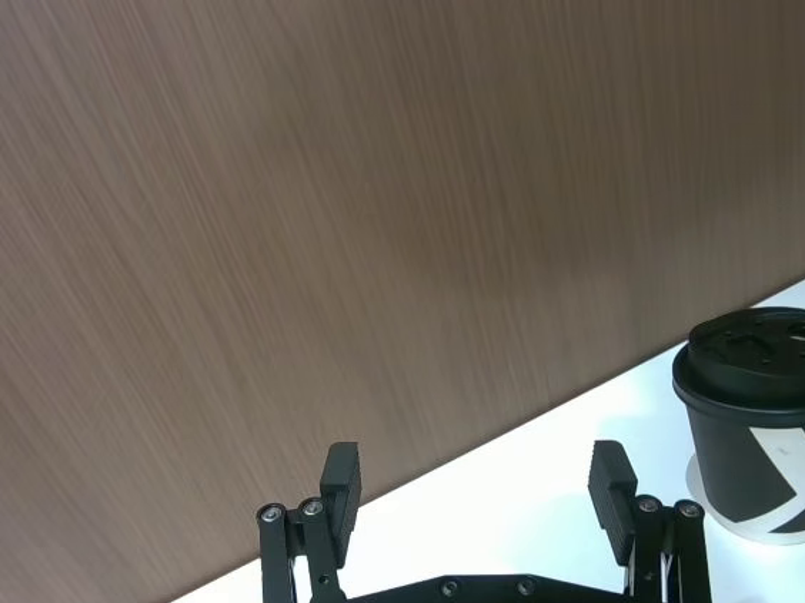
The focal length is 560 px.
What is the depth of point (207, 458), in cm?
36.4
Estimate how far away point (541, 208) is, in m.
0.411
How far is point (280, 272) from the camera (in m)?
0.348
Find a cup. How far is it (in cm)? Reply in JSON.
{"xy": [772, 381], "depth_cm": 25.0}
